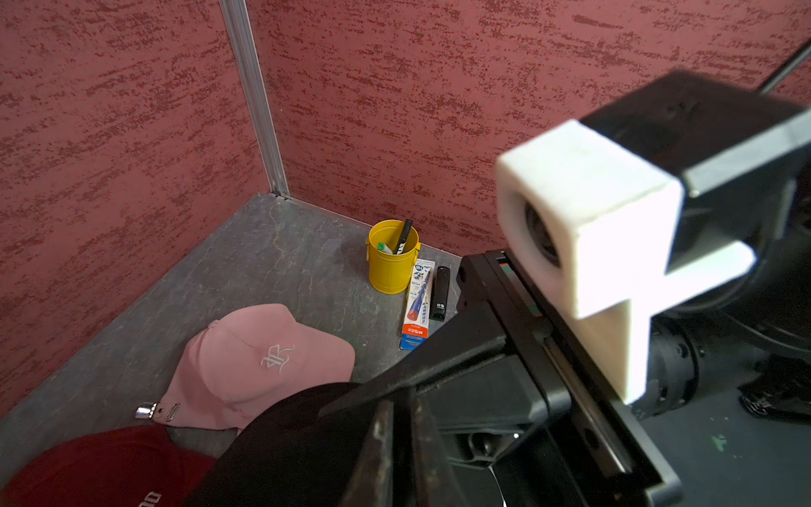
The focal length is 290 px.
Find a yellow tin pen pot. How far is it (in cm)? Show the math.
Pixel: (393, 263)
Opposite edges: (378, 290), (401, 221)
Span in the image = √((401 - 378)² + (290 - 221)²) = 73 px
Real span ≈ 14.1 cm
Distance from the camera = focal length × real span / span in the image = 290 × 14.1 / 73 = 56.0 cm
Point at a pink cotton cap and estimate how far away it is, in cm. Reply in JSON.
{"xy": [263, 359], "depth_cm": 43.5}
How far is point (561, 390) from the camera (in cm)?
10.2
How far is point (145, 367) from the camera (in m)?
0.464
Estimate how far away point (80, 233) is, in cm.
43.1
